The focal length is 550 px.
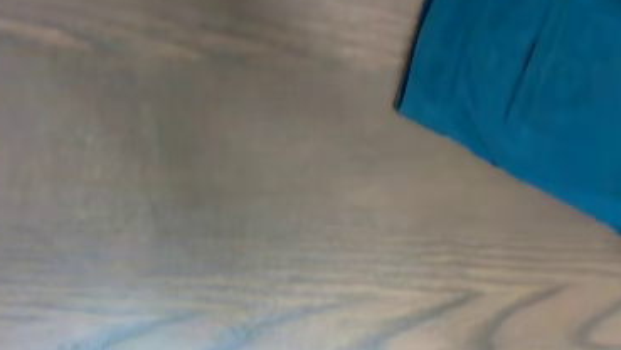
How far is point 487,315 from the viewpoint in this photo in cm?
42.3

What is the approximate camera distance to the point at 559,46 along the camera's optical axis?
47.7 centimetres

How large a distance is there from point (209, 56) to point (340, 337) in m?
0.226

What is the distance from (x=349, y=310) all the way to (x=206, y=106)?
180 mm

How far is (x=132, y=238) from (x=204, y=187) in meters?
0.058

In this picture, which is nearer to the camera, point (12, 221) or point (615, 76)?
point (12, 221)

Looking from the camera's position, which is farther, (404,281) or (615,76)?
(615,76)

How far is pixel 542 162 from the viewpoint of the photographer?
45.9 cm

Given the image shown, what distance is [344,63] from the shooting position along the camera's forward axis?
0.438 m

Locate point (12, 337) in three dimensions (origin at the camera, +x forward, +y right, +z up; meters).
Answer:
(0.355, -0.182, -0.101)

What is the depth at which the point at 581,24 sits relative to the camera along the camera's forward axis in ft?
1.587

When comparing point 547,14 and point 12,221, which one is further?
point 547,14

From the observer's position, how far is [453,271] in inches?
16.68

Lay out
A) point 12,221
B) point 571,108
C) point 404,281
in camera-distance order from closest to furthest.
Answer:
point 12,221
point 404,281
point 571,108

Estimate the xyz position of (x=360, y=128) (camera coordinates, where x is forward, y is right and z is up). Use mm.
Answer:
(430, 41, 36)

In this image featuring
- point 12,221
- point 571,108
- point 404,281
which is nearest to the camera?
point 12,221

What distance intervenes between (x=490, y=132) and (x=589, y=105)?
11.0cm

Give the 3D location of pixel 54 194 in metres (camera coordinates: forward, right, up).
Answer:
(0.376, -0.163, -0.013)

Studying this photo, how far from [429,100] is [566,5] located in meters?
0.169

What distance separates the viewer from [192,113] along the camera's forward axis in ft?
1.330

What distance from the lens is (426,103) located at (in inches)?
17.47

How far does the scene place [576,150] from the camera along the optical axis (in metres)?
0.468

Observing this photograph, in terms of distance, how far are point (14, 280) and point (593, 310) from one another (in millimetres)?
441
